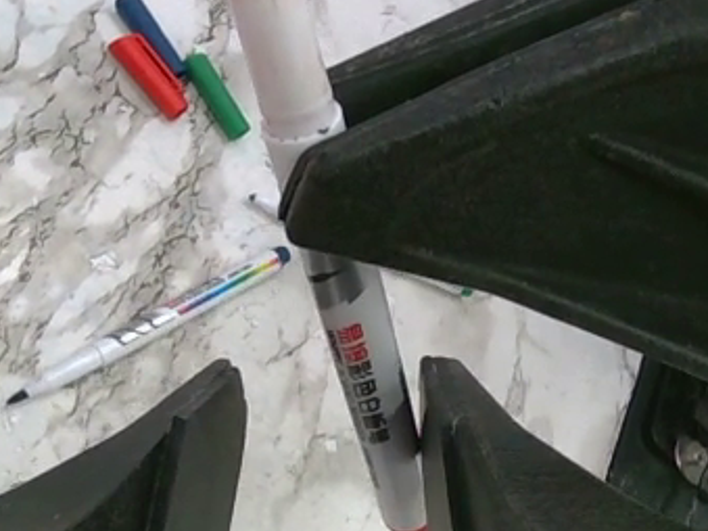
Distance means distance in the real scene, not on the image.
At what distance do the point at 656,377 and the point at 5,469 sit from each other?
0.375 metres

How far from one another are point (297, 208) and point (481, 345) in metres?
0.342

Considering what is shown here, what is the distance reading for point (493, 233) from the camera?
0.103 meters

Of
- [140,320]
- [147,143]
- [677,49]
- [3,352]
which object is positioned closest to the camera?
[677,49]

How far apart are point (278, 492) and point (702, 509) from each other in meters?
0.285

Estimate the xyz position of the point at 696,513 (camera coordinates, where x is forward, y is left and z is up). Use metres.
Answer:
(0.476, -0.202, -0.146)

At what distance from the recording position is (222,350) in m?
0.343

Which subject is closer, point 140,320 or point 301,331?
point 140,320

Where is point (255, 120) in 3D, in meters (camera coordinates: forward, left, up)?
(0.395, 0.047, 0.070)

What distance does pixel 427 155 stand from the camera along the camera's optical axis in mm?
94

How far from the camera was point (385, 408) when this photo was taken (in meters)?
0.129

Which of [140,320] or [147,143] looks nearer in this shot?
[140,320]

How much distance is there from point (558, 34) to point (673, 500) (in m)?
0.442

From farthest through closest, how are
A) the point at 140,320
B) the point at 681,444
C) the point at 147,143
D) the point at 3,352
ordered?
1. the point at 681,444
2. the point at 147,143
3. the point at 140,320
4. the point at 3,352

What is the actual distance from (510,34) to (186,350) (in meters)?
0.259

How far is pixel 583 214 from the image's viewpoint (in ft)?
0.335

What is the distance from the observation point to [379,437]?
132 mm

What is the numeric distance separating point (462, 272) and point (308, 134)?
27mm

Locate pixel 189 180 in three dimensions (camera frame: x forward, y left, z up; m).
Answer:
(0.362, 0.073, 0.037)

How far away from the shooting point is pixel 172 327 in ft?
1.094

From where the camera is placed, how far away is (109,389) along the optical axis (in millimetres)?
310

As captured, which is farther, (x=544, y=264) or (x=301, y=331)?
(x=301, y=331)

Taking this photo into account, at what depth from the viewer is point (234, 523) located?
1.049 ft
